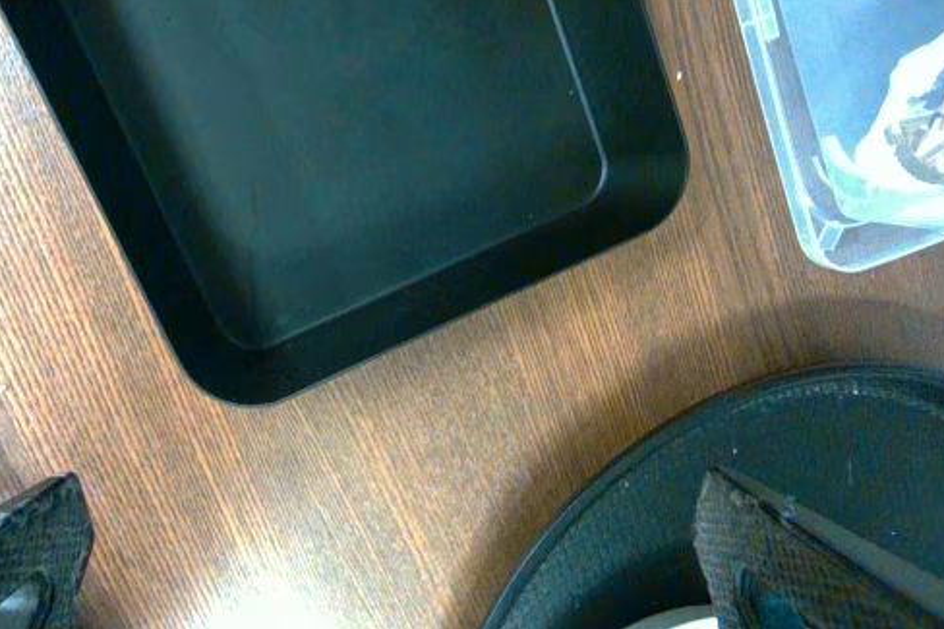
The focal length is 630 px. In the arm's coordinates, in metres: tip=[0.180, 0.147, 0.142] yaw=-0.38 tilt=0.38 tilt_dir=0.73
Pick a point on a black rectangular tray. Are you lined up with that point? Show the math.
Black rectangular tray: at (364, 109)
Where the gripper would land: (331, 328)
Gap right in the image ≈ 0.013 m
Gap up in the image ≈ 0.083 m
Image right, in the arm's axes = (cos(yaw), sin(yaw)) = (cos(-0.38), sin(-0.38)) = (0.929, -0.371)
Image up, in the arm's axes = (-sin(yaw), cos(yaw)) = (0.371, 0.929)
Move = gap right · image right + gap up · image up = 0.013 · (0.929, -0.371) + 0.083 · (0.371, 0.929) = (0.043, 0.072) m
Goal = tip + move = (0.180, 0.147) + (0.043, 0.072) = (0.223, 0.219) m
Distance to move = √(0.043² + 0.072²) = 0.084 m
Lined up (within 0.02 m)? 0.084 ≥ 0.02, so no
